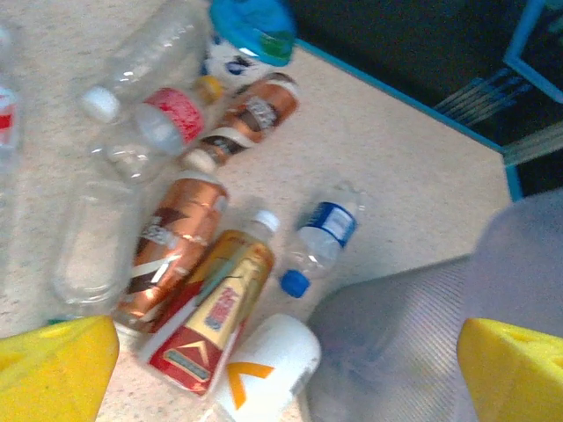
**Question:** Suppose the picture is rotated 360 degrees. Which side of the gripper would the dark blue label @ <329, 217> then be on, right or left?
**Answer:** Right

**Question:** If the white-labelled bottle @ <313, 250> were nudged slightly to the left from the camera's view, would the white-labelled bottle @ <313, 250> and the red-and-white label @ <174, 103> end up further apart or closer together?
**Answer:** Closer together

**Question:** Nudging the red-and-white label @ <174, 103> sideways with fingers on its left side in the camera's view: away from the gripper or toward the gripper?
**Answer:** Toward the gripper

